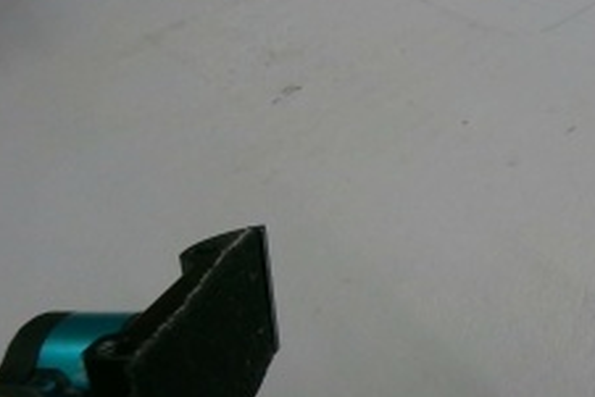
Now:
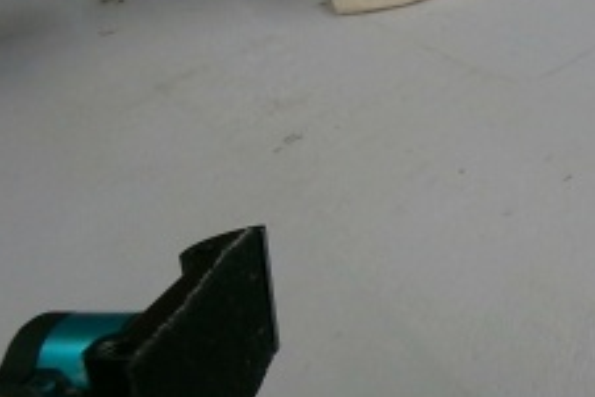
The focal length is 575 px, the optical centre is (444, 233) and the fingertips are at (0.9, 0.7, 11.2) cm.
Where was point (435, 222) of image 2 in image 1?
[439, 171]
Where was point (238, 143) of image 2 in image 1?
[234, 94]
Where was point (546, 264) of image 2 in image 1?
[552, 212]
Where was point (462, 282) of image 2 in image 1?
[468, 230]
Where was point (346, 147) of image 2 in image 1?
[346, 98]
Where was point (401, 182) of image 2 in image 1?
[403, 133]
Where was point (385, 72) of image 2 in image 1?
[383, 25]
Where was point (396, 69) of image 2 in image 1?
[394, 22]
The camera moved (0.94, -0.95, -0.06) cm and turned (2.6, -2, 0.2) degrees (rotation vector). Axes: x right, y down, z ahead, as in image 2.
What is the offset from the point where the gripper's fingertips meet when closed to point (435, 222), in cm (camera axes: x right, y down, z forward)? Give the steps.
In image 1: (439, 171)
Lens distortion: small
With the camera's turn undone = (439, 171) rotated by (-2.6, 2, -0.2) degrees = (459, 197)
Disparity in y = 197 - 222 = -25 px
Pixels from centre = 197 - 233 = -36 px
Depth = (focal length * move down - pixels from centre * move ahead) / disparity = (575 * (-0.95) - (-36) * (-0.06)) / (-25) = (-546.25 - 2.16) / (-25) = -548.41 / (-25) = 21.9 cm
Right of the camera = (x - centre x) * depth / focal length = (435 - 444) * 21.9 / 575 = -0.3 cm
Down from the camera = (y - centre y) * depth / focal length = (222 - 233) * 21.9 / 575 = -0.4 cm
From the fingertips = (right, down, depth) - fingertips = (-0.3, -0.4, 21.9) - (0.9, 0.7, 11.2) = (-1.2, -1.1, 10.7) cm
Would closing now pinch that exact spot? no
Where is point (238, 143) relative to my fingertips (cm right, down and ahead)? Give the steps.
In image 1: (234, 94)
Lens distortion: small
With the camera's turn undone = (234, 94) rotated by (-2.6, 2, -0.2) degrees = (258, 124)
Disparity in x = 258 - 238 = 20 px
Pixels from centre = 258 - 444 = -186 px
Depth = (focal length * move right - pixels from centre * move ahead) / disparity = (575 * 0.94 - (-186) * (-0.06)) / 20 = (540.5 - 11.16) / 20 = 529.34 / 20 = 26.5 cm
Right of the camera = (x - centre x) * depth / focal length = (238 - 444) * 26.5 / 575 = -9.5 cm
Down from the camera = (y - centre y) * depth / focal length = (143 - 233) * 26.5 / 575 = -4.1 cm
From the fingertips = (right, down, depth) - fingertips = (-9.5, -4.1, 26.5) - (0.9, 0.7, 11.2) = (-10.4, -4.8, 15.3) cm
Would closing now pinch that exact spot? no
